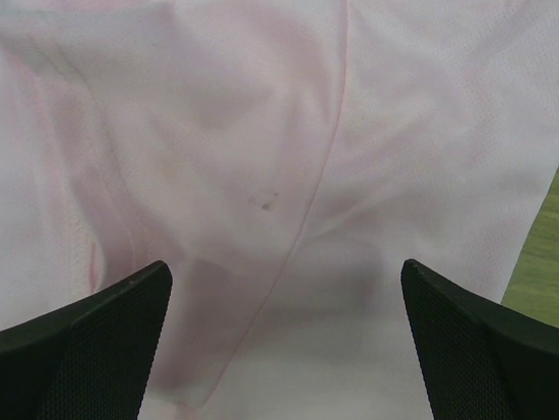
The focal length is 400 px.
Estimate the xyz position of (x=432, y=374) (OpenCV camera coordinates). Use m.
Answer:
(0.045, 0.048, 0.113)

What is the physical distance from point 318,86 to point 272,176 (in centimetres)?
4.1

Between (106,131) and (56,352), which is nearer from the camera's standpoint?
(56,352)

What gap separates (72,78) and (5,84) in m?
0.027

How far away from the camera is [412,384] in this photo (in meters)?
0.169

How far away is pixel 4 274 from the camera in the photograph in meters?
0.170

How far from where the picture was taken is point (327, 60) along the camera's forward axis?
16.2 cm

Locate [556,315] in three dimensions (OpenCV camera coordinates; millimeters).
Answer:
(121, 46, 166)

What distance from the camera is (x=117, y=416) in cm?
10.7

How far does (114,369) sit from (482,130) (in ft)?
0.521

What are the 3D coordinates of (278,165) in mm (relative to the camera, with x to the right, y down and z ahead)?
(0, -18, 165)

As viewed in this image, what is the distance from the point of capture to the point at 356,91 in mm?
162

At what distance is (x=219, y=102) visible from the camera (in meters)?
0.164

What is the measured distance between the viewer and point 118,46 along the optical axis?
0.164 m

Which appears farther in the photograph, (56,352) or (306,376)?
(306,376)

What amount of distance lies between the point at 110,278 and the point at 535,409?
0.155 m

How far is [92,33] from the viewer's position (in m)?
0.163

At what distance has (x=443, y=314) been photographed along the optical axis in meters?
0.103

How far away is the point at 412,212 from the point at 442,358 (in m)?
0.073

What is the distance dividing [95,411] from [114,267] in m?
0.080

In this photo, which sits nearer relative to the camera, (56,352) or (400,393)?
(56,352)
